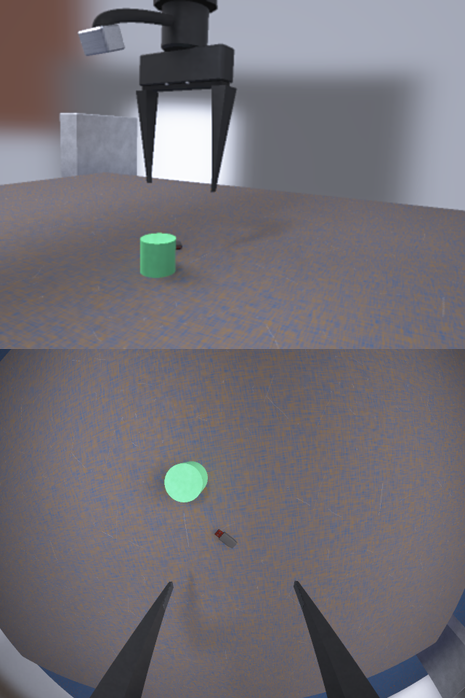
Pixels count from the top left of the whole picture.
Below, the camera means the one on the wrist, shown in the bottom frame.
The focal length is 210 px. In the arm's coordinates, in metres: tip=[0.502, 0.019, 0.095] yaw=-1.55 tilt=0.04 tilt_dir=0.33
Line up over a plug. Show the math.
Plug: at (226, 539)
Spot straight below the gripper: (234, 547)
Offset right in the image ≈ -0.009 m
Offset up in the image ≈ 0.013 m
Image right, in the arm's axes = (cos(yaw), sin(yaw)) = (cos(-1.55), sin(-1.55)) = (0.021, -1.000)
Image up, in the arm's axes = (-sin(yaw), cos(yaw)) = (1.000, 0.021)
Move = offset right · image right + offset up · image up = -0.009 · (0.021, -1.000) + 0.013 · (1.000, 0.021) = (0.013, 0.009) m
Target = tip + move = (0.502, 0.019) + (0.013, 0.009) = (0.515, 0.028) m
Length of the move = √(0.013² + 0.009²) = 0.016 m
Lined up before moving (within 0.02 m)? 0.016 < 0.02, so yes
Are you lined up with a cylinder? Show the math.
Cylinder: at (185, 481)
Spot straight below the gripper: (234, 547)
Offset right in the image ≈ -0.043 m
Offset up in the image ≈ 0.083 m
Image right, in the arm's axes = (cos(yaw), sin(yaw)) = (cos(-1.55), sin(-1.55)) = (0.021, -1.000)
Image up, in the arm's axes = (-sin(yaw), cos(yaw)) = (1.000, 0.021)
Move = offset right · image right + offset up · image up = -0.043 · (0.021, -1.000) + 0.083 · (1.000, 0.021) = (0.082, 0.045) m
Target = tip + move = (0.502, 0.019) + (0.082, 0.045) = (0.584, 0.064) m
Length of the move = √(0.082² + 0.045²) = 0.094 m
Lined up (within 0.02 m)? 0.094 ≥ 0.02, so no
